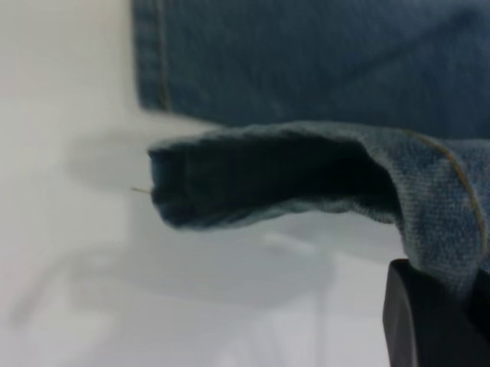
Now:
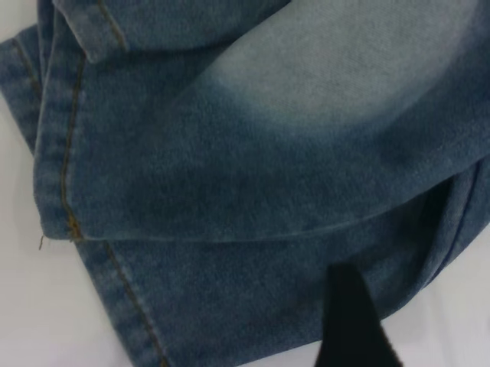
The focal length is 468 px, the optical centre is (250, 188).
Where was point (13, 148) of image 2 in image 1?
out of view
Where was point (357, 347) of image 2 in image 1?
on the gripper
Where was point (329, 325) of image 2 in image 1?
on the gripper
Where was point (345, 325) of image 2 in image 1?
on the gripper
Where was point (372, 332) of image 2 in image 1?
on the gripper
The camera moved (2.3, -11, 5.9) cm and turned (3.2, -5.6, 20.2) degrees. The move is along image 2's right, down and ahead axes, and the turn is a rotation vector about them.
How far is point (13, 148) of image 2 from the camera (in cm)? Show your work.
Same point in image 1: out of view, so can't triangulate
Depth ≈ 22.6 cm
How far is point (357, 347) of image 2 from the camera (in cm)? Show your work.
Same point in image 1: it moves with the camera, so can't triangulate
Depth ≈ 8.6 cm
